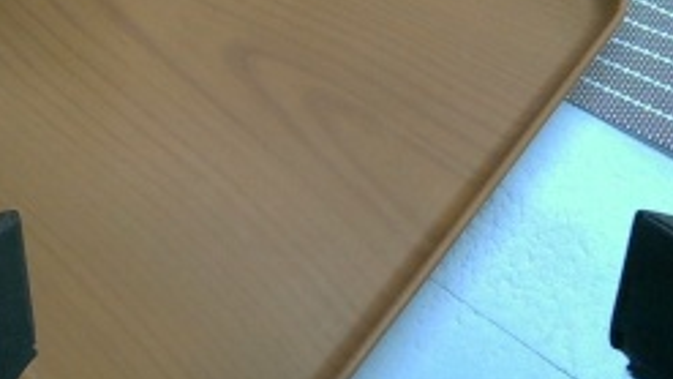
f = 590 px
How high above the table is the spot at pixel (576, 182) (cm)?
0.0cm
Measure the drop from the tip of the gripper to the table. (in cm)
7.8cm
